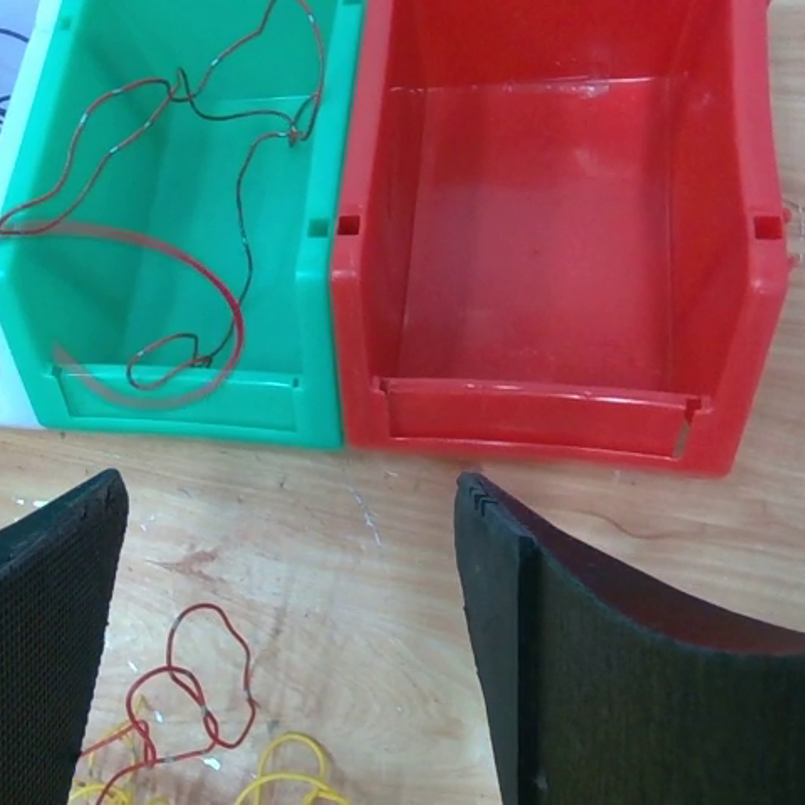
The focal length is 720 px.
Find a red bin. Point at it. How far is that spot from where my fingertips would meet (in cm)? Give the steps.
Where the fingertips would meet: at (291, 493), depth ≈ 14.9 cm
Red bin: at (560, 264), depth ≈ 27.8 cm
Forward = object depth - fingertip depth = 27.8 - 14.9 = 12.9 cm
Right of the fingertips ≈ 9.9 cm
Down from the fingertips ≈ -7.1 cm
Distance = √(forward² + right² + down²) = √(12.9² + 9.9² + (-7.1)²) = 17.7 cm
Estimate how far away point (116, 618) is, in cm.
28.0
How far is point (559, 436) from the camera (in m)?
0.226
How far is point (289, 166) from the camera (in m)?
0.319
